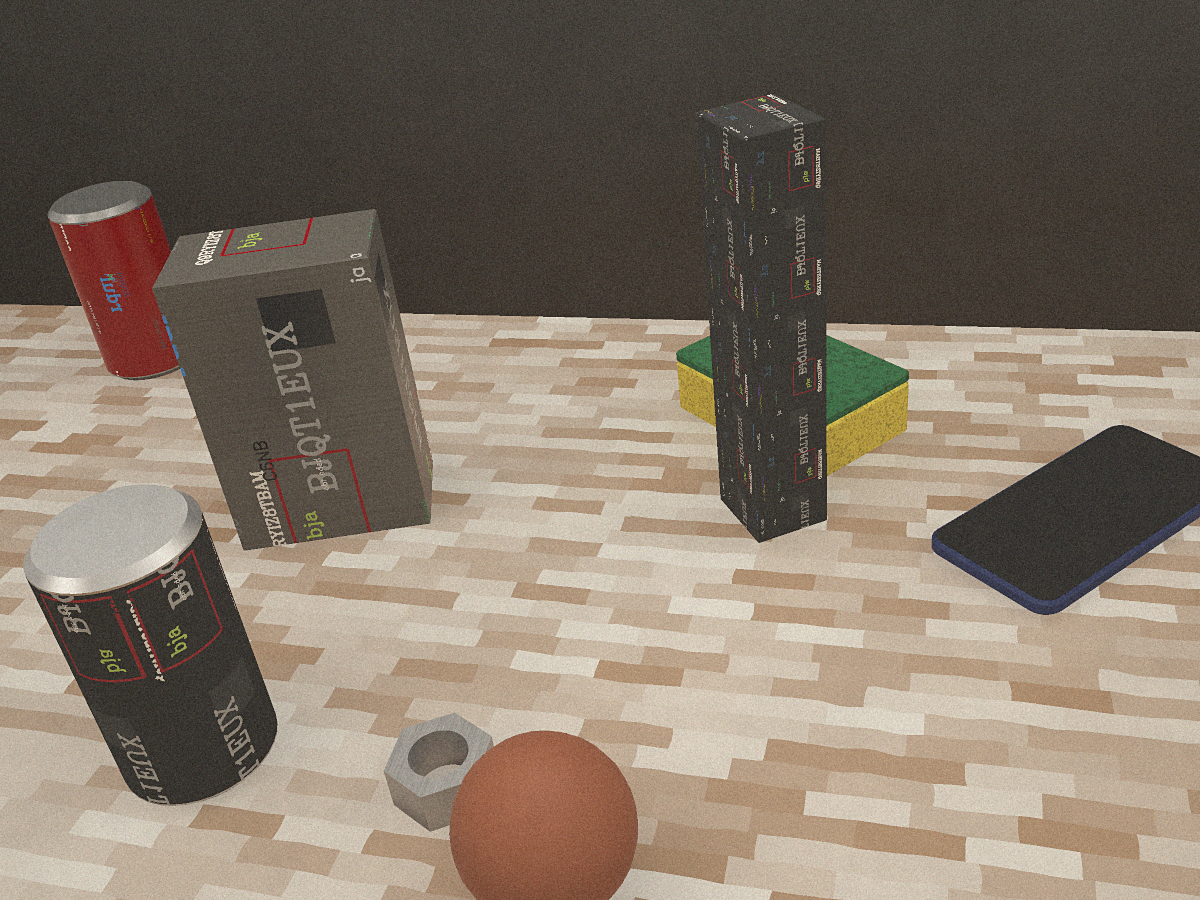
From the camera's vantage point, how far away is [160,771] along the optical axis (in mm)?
472

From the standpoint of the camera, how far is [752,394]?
54.2 cm

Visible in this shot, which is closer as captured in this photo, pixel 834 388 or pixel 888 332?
pixel 834 388

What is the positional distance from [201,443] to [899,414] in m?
0.42

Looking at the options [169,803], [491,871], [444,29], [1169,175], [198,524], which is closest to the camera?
[491,871]

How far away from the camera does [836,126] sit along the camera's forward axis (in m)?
0.88

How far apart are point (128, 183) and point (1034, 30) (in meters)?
0.62

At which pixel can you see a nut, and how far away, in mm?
(428, 756), 484 mm

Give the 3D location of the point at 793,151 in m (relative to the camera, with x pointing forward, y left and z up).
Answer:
(0.488, -0.080, 0.124)

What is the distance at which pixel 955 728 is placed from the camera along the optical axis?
0.48 meters

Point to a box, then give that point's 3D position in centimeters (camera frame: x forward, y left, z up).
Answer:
(767, 308), at (52.2, -7.4, 6.3)

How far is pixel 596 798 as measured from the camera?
1.297ft

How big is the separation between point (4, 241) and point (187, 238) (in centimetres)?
67.6

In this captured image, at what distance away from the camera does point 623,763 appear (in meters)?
0.48

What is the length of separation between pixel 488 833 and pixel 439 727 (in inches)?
3.81

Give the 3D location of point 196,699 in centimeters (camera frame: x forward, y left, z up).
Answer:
(46.0, 15.8, -9.7)

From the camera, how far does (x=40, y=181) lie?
1097mm

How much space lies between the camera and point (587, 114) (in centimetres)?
92.5

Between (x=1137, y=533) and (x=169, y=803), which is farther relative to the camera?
(x=1137, y=533)
